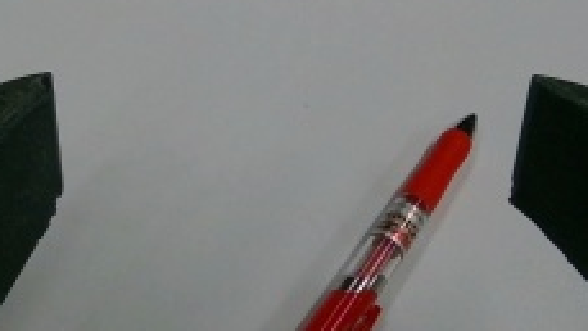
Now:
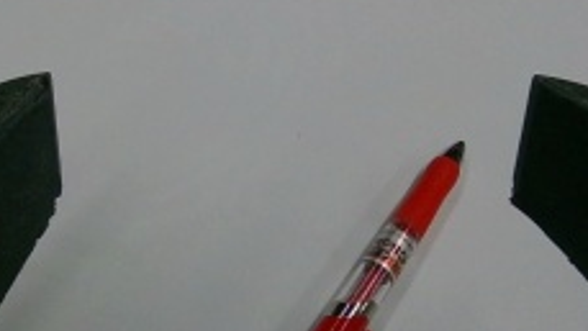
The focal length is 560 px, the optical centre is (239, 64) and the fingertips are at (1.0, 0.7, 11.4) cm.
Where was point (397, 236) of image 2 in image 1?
[408, 209]
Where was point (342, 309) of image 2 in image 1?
[350, 283]
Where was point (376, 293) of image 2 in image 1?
[385, 267]
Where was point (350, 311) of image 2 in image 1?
[358, 286]
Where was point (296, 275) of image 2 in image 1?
[302, 249]
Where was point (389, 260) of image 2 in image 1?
[399, 234]
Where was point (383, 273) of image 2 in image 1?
[393, 246]
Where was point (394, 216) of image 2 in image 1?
[404, 189]
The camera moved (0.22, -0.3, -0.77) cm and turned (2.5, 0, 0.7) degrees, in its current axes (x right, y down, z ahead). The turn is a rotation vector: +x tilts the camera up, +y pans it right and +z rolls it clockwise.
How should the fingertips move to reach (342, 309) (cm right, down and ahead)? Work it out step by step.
Match in image 1: (350, 283)
Lens distortion: small
With the camera's turn undone = (350, 283) rotated by (-2.5, 0, -0.7) degrees = (355, 310)
Disparity in x = 355 − 342 = 13 px
Pixels from centre = 355 − 239 = 116 px
Depth = (focal length × move right − pixels from centre × move ahead) / disparity = (560 × 0.22 − 116 × (-0.77)) / 13 = (123.2 − (-89.32)) / 13 = 212.52 / 13 = 16.3 cm
Right of the camera = (x − centre x) × depth / focal length = (342 − 239) × 16.3 / 560 = 3.0 cm
Down from the camera = (y − centre y) × depth / focal length = (309 − 64) × 16.3 / 560 = 7.1 cm
From the fingertips = (right, down, depth) − fingertips = (3.0, 7.1, 16.3) − (1.0, 0.7, 11.4) = (2.0, 6.4, 4.9) cm
Between the fingers? no
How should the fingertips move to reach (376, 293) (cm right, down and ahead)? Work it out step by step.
Match in image 1: (385, 267)
Lens distortion: small
With the camera's turn undone = (385, 267) rotated by (-2.5, 0, -0.7) degrees = (390, 293)
Disparity in x = 390 − 376 = 14 px
Pixels from centre = 390 − 239 = 151 px
Depth = (focal length × move right − pixels from centre × move ahead) / disparity = (560 × 0.22 − 151 × (-0.77)) / 14 = (123.2 − (-116.27)) / 14 = 239.47 / 14 = 17.1 cm
Right of the camera = (x − centre x) × depth / focal length = (376 − 239) × 17.1 / 560 = 4.2 cm
Down from the camera = (y − centre y) × depth / focal length = (293 − 64) × 17.1 / 560 = 7.0 cm
From the fingertips = (right, down, depth) − fingertips = (4.2, 7.0, 17.1) − (1.0, 0.7, 11.4) = (3.2, 6.3, 5.7) cm
Between the fingers? no
